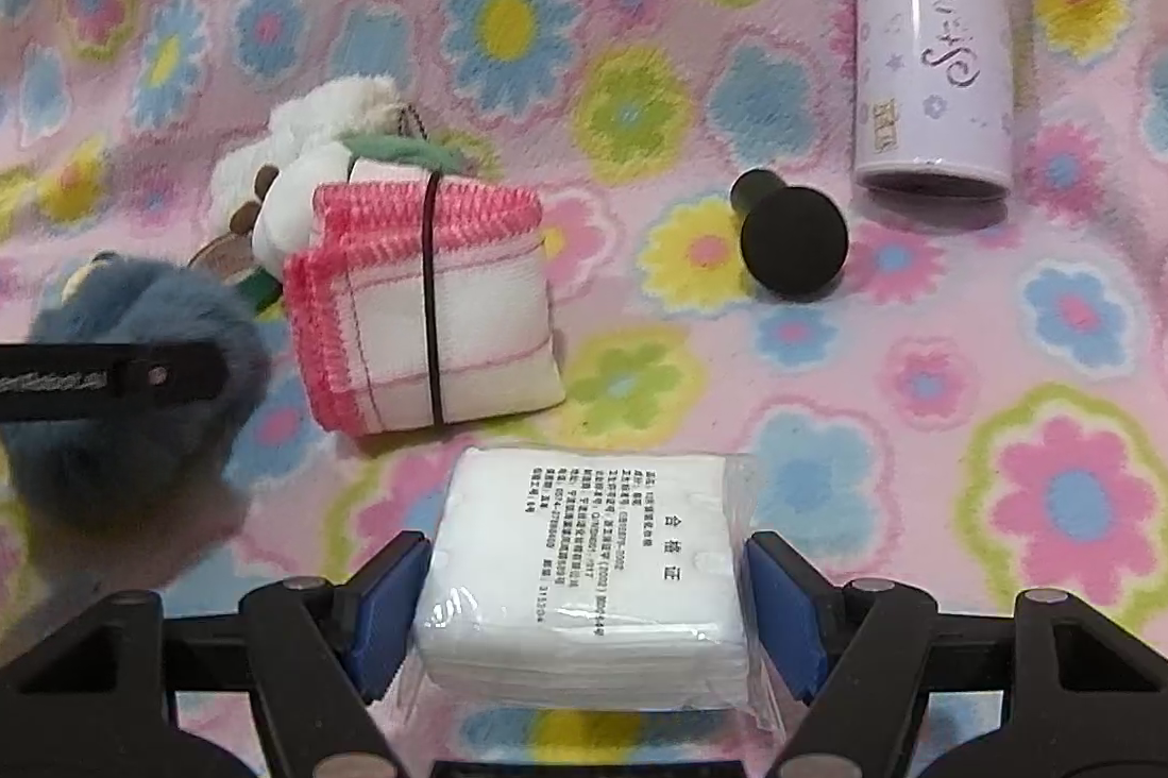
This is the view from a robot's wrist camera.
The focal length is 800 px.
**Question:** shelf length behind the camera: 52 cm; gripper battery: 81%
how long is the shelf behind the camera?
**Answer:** the shelf is 52 cm long.

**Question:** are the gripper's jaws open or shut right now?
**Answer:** open, around the white pack

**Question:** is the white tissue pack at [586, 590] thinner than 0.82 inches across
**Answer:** No.

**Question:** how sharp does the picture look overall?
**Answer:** a bit soft and grainy

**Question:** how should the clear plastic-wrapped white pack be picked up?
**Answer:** grip it gently by its sides so the soft contents don't get squashed.

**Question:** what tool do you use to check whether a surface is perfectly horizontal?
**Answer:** a spirit level

